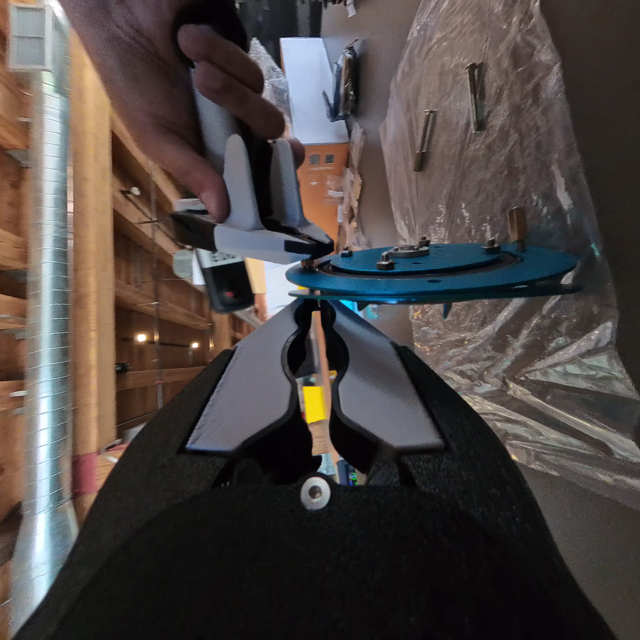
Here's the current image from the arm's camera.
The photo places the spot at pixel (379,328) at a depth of 15 inches.
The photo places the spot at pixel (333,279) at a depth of 4 inches.
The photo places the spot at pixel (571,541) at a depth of 5 inches.
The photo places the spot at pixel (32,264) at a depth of 86 inches.
